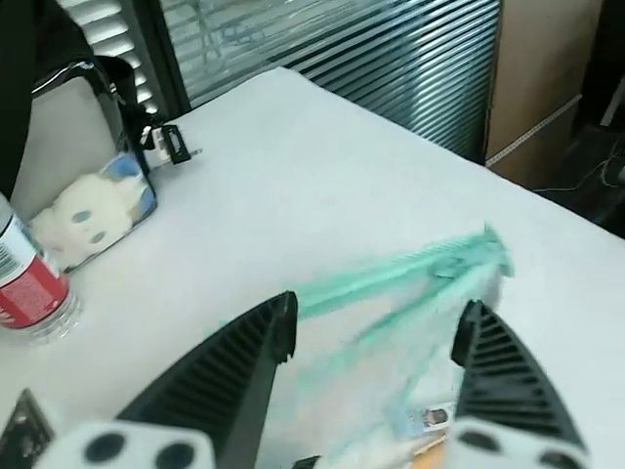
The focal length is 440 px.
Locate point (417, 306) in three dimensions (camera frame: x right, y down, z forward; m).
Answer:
(0.084, 0.063, 0.385)

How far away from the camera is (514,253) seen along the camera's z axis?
41.9 centimetres

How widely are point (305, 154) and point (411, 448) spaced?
1.088ft

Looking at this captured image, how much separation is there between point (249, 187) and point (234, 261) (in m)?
0.10

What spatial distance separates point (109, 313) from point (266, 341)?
335 millimetres

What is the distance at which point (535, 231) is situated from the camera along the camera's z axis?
17.10 inches

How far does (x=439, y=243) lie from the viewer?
426 mm

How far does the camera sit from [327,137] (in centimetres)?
53.7

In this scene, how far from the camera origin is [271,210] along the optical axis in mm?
465

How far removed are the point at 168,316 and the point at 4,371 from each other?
0.441ft

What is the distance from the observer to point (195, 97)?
2.108 feet

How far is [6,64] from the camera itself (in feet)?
1.06

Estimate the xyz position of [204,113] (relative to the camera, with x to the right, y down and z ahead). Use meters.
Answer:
(-0.154, -0.159, 0.582)

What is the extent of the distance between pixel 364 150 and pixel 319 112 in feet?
0.31

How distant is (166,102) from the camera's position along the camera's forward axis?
2.015ft

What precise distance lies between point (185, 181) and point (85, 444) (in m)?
0.46

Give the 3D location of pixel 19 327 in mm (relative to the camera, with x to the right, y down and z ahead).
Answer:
(-238, 73, 346)

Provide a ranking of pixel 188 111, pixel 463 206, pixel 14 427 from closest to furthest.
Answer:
1. pixel 14 427
2. pixel 463 206
3. pixel 188 111

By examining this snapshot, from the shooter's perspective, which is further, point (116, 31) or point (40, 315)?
point (116, 31)

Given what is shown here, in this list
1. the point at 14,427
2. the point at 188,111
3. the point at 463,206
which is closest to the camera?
the point at 14,427

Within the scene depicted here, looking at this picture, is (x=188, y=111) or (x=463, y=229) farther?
(x=188, y=111)

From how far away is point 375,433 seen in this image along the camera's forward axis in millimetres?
320

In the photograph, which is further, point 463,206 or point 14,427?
point 463,206
